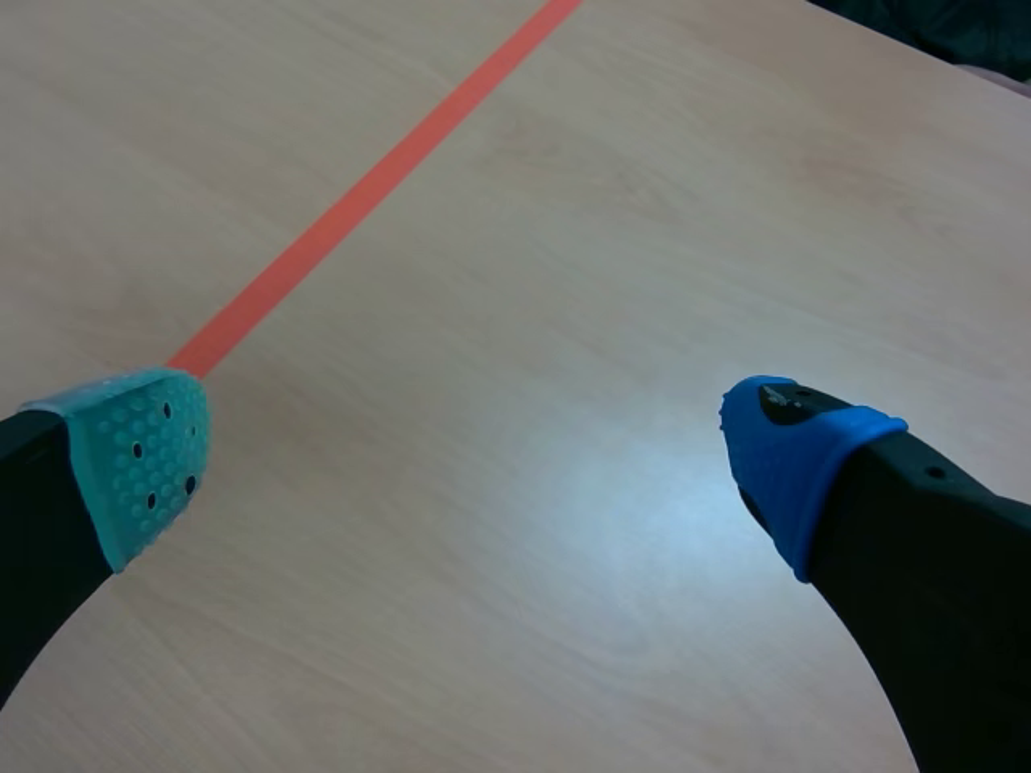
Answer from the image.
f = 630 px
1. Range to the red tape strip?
The distance between the camera and the red tape strip comes out to 0.331m.
